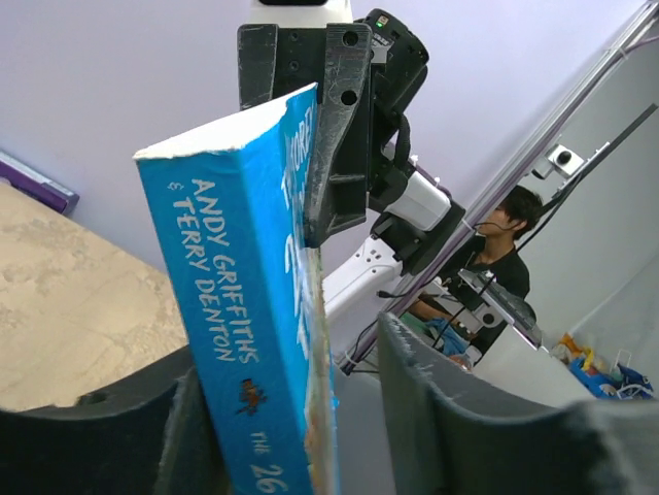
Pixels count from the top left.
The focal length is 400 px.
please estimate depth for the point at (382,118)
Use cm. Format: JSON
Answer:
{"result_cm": 31.7}
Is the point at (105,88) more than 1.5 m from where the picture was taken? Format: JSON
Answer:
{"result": false}
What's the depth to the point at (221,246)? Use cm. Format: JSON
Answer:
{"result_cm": 7.2}
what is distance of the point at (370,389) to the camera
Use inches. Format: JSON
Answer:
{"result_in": 36.1}
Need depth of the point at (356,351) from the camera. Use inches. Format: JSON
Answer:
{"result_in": 35.3}
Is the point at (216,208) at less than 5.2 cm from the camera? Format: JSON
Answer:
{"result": false}
